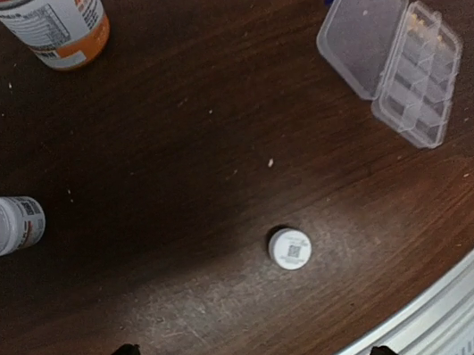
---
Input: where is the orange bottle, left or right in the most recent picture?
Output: left
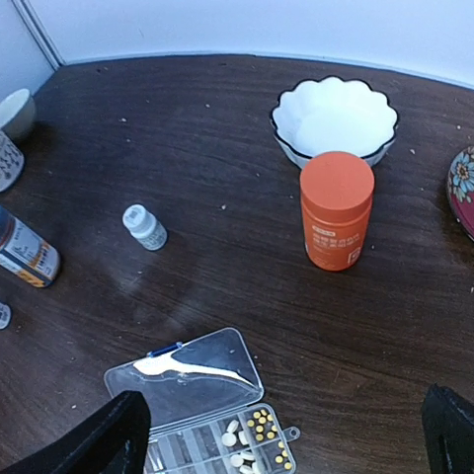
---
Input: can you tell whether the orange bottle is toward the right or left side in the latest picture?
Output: right
